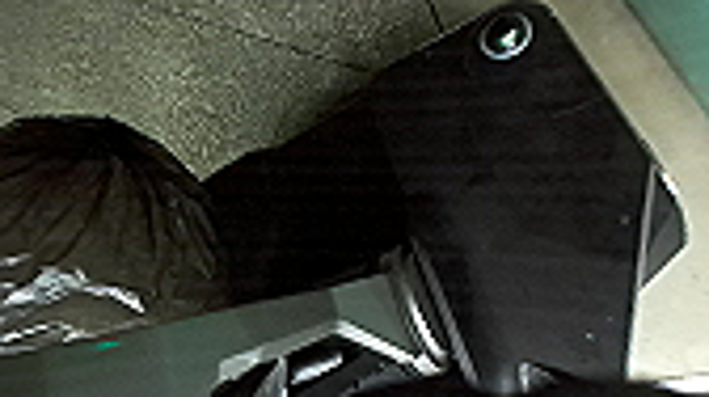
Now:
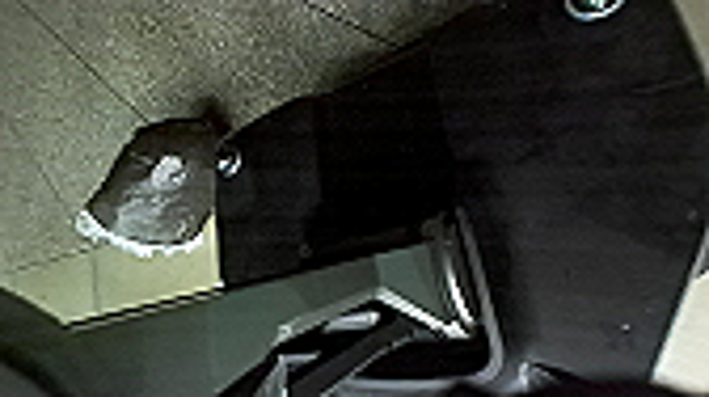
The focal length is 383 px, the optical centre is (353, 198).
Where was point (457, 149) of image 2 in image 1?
[407, 186]
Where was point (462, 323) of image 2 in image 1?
[431, 356]
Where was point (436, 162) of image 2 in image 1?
[389, 200]
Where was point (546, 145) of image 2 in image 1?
[486, 172]
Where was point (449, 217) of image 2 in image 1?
[405, 249]
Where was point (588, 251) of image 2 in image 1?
[541, 266]
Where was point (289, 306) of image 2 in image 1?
[237, 340]
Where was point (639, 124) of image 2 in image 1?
[563, 143]
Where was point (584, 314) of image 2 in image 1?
[549, 330]
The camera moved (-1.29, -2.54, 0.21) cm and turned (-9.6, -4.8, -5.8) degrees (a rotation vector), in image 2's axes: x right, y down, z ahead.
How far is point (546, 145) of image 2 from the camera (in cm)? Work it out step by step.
Match in image 1: (486, 172)
Lens distortion: small
Corrected for the turn = (486, 172) rotated by (9.6, 4.8, 5.8) degrees = (532, 120)
Disparity in y = 120 − 145 = -25 px
Pixels from centre = 120 − 198 = -78 px
Depth = (focal length × move down − pixels from centre × move ahead) / disparity = (383 × (-2.54) − (-78) × 0.21) / (-25) = (-972.82 − (-16.38)) / (-25) = -956.44 / (-25) = 38.3 cm
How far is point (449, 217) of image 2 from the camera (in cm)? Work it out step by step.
Match in image 1: (405, 249)
Lens distortion: small
Corrected for the turn = (405, 249) rotated by (9.6, 4.8, 5.8) degrees = (435, 192)
Disparity in y = 192 − 217 = -25 px
Pixels from centre = 192 − 198 = -6 px
Depth = (focal length × move down − pixels from centre × move ahead) / disparity = (383 × (-2.54) − (-6) × 0.21) / (-25) = (-972.82 − (-1.26)) / (-25) = -971.56 / (-25) = 38.9 cm
